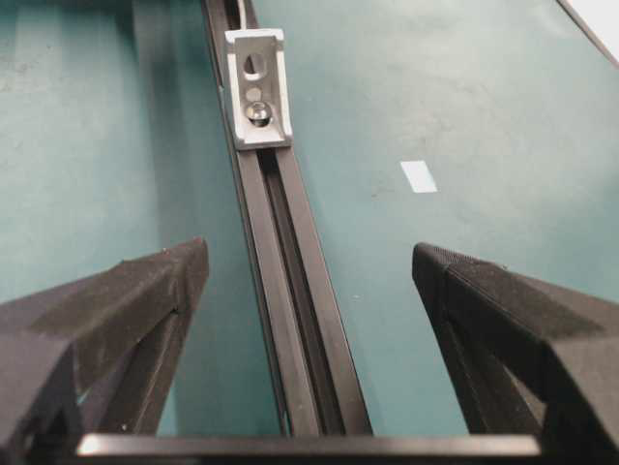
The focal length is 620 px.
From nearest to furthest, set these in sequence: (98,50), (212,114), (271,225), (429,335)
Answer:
(271,225)
(429,335)
(212,114)
(98,50)

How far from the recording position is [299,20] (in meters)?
0.318

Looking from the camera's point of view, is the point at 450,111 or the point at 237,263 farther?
the point at 450,111

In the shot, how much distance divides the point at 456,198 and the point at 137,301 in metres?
0.162

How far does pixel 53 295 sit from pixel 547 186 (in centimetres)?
20.7

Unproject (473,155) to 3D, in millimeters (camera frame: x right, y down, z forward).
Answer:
(75, -31, 265)

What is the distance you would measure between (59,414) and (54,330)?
13 millimetres

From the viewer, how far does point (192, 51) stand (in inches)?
11.43

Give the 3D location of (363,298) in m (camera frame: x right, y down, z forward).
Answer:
(0.022, 0.024, 0.212)

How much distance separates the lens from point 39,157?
9.37 inches

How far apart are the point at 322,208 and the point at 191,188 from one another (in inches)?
1.99

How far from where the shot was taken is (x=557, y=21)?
342mm

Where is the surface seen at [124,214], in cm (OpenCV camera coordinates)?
(-6.4, -0.5, 22.4)

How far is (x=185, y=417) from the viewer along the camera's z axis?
0.585 ft

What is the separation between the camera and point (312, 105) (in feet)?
0.906

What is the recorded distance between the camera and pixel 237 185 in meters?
0.203

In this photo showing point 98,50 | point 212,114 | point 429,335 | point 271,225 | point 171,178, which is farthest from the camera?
point 98,50

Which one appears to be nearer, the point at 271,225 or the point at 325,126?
the point at 271,225

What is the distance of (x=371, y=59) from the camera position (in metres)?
0.303

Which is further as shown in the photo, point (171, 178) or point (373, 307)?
point (171, 178)

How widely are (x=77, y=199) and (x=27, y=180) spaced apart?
0.022 metres

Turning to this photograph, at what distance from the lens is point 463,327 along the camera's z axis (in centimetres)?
13.6

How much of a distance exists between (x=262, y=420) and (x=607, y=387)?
112 mm
